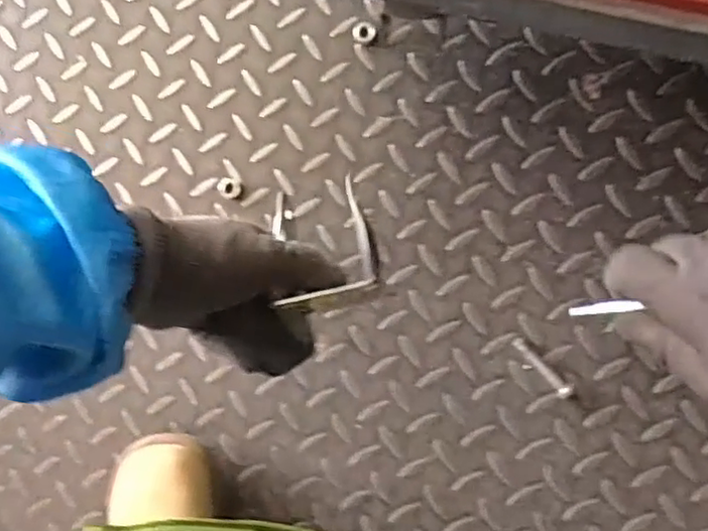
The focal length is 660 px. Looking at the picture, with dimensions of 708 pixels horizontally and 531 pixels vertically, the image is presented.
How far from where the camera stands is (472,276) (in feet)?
1.812

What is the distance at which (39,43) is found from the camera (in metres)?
0.599

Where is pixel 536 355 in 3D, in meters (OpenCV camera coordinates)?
(0.151, 0.074, 0.542)

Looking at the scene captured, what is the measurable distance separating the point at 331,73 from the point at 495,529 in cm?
41.2

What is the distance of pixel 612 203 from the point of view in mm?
535

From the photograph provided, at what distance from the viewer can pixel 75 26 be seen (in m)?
0.595

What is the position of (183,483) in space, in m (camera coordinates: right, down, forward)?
(-0.140, 0.179, 0.538)

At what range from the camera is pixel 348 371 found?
0.565 meters

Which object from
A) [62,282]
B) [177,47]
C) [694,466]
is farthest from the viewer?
[177,47]

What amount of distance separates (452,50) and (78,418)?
0.467 metres

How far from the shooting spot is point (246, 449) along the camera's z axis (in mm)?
576

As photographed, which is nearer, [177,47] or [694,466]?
[694,466]

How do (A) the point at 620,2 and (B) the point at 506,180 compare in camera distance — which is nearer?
(A) the point at 620,2

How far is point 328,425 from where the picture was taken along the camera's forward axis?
1.865 ft

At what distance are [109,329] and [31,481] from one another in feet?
1.368

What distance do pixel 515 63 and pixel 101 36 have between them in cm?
36.5

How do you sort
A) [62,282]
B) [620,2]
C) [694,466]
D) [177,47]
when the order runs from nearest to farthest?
1. [62,282]
2. [620,2]
3. [694,466]
4. [177,47]

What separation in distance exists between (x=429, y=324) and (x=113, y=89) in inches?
13.78

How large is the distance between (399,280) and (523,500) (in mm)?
211

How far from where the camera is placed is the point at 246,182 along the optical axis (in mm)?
575

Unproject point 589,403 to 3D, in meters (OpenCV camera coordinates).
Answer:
(0.191, 0.112, 0.530)

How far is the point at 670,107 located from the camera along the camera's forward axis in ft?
1.750

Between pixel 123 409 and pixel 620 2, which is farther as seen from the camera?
pixel 123 409
